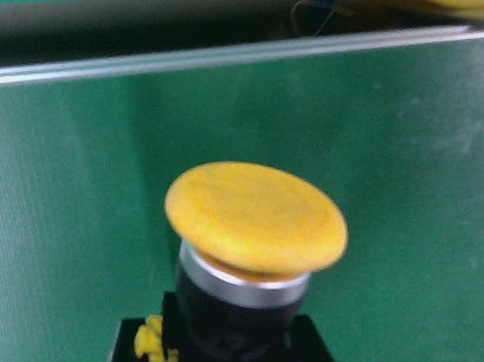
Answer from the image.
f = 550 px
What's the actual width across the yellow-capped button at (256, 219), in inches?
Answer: 1.8 inches
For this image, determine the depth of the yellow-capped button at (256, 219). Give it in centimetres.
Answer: Close to 13.3 centimetres.
